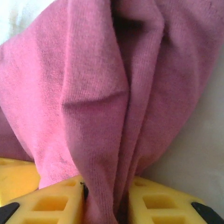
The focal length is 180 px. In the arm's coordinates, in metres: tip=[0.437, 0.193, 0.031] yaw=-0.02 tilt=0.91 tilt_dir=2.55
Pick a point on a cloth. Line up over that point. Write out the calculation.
Cloth: at (96, 93)
Spot straight below the gripper: (128, 175)
Error right in the picture ≈ 0.025 m, ignoring height (the point only appears left of the landing spot because of the viewpoint)
Error up in the picture ≈ 0.042 m
Picture right, in the arm's axes = (cos(yaw), sin(yaw)) = (cos(-0.02), sin(-0.02)) = (1.000, -0.020)
Picture up, in the arm's axes = (-sin(yaw), cos(yaw)) = (0.020, 1.000)
Move = error right · picture right + error up · picture up = 0.025 · (1.000, -0.020) + 0.042 · (0.020, 1.000) = (0.026, 0.042) m
Goal = tip + move = (0.437, 0.193) + (0.026, 0.042) = (0.463, 0.235) m
Distance to move = √(0.026² + 0.042²) = 0.049 m
Lined up to begin with (within 0.02 m)? 0.049 ≥ 0.02, so no
